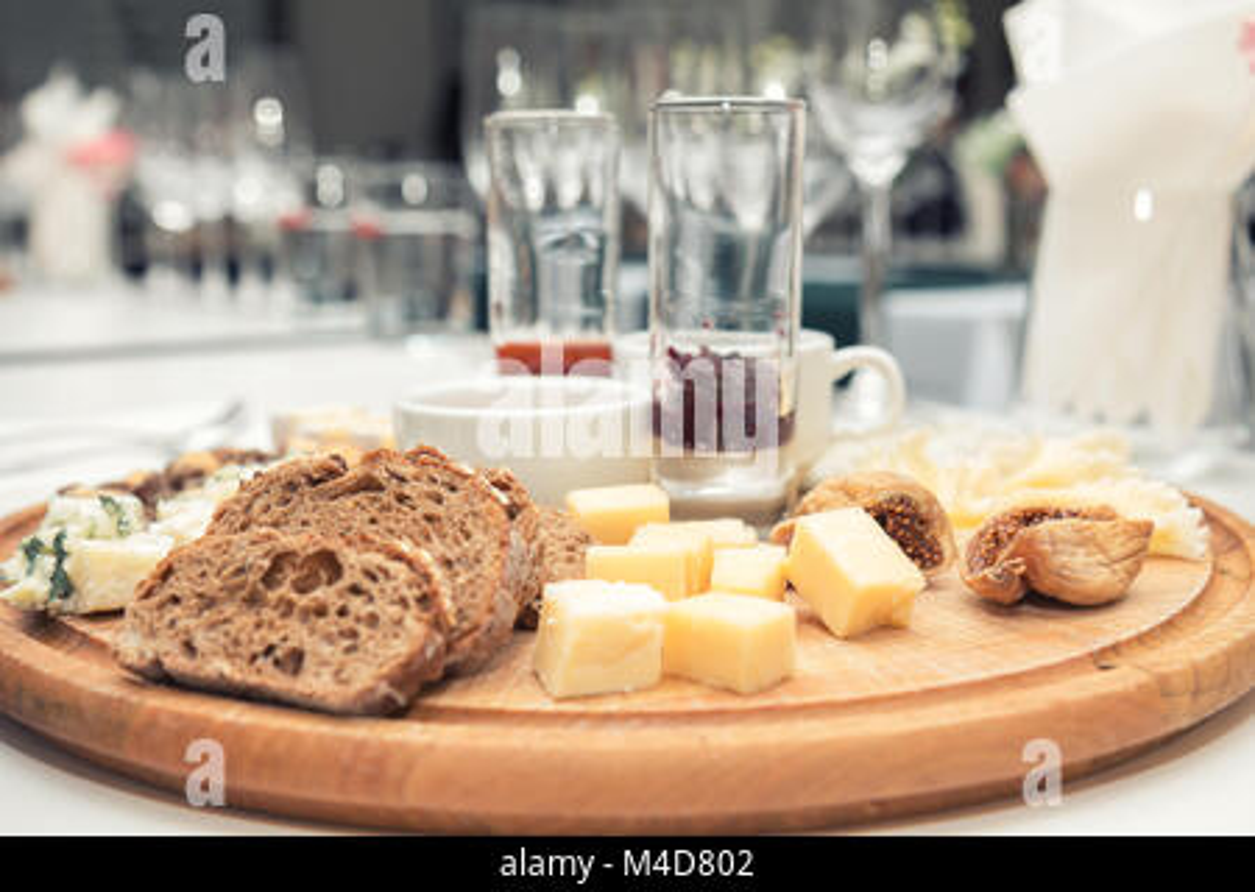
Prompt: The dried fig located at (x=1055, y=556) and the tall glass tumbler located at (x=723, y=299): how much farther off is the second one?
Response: 78 mm

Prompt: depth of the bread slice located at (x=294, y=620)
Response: 403 mm

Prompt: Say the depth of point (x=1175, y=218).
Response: 614 mm

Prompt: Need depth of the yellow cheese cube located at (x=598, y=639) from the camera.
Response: 396 mm

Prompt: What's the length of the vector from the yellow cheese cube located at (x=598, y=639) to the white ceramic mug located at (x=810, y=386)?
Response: 179 mm

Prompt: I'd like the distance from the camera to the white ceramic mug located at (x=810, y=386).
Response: 556 mm

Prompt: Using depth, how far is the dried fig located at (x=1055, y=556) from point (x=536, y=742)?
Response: 136 mm

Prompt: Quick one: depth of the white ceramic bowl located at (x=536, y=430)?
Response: 515 mm

